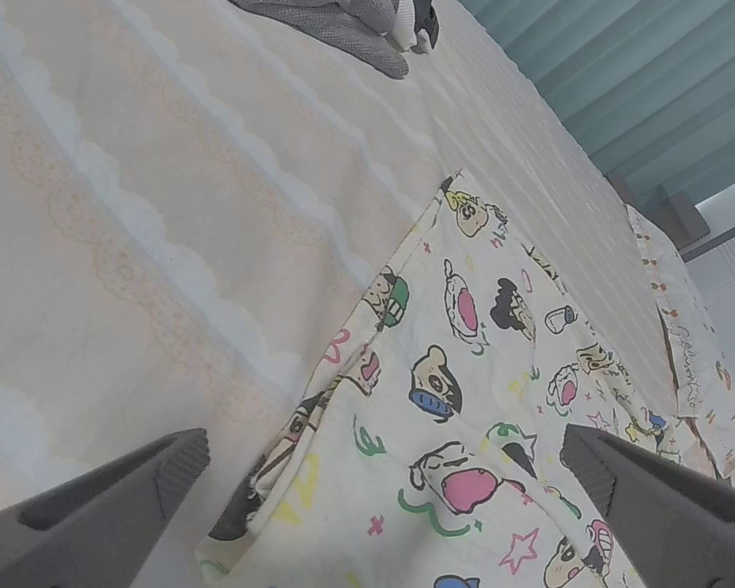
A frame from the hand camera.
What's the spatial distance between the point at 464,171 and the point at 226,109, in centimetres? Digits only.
20.9
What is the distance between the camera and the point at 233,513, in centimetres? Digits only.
11.2
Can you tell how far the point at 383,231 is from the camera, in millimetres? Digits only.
223
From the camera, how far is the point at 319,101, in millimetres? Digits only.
237
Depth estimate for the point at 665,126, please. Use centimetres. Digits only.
118.4
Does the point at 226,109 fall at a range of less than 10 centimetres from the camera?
No
